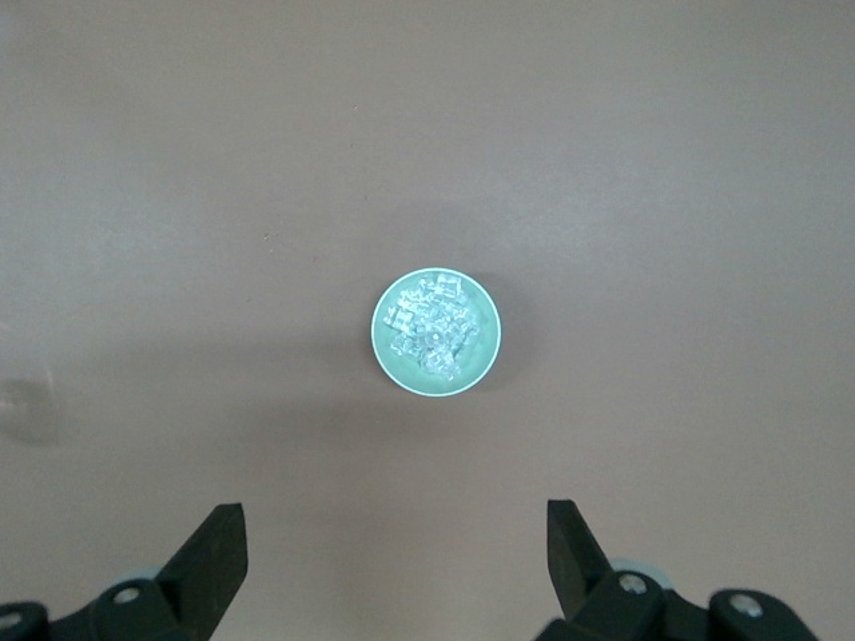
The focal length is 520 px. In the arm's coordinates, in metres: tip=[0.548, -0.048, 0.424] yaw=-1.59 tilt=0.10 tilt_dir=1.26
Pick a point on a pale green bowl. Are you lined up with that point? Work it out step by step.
Pale green bowl: at (476, 359)
Where the gripper would land: (453, 345)
Error right in the image ≈ 0.024 m
Error up in the image ≈ -0.015 m
Image right, in the arm's axes = (cos(yaw), sin(yaw)) = (cos(-1.59), sin(-1.59)) = (-0.019, -1.000)
Image up, in the arm's axes = (-sin(yaw), cos(yaw)) = (1.000, -0.019)
Move = error right × image right + error up × image up = 0.024 × (-0.019, -1.000) + (-0.015) × (1.000, -0.019) = (-0.015, -0.024) m
Target = tip + move = (0.548, -0.048) + (-0.015, -0.024) = (0.533, -0.072) m
Distance to move = √((-0.015)² + (-0.024)²) = 0.028 m
Lined up (within 0.02 m)? 0.028 ≥ 0.02, so no
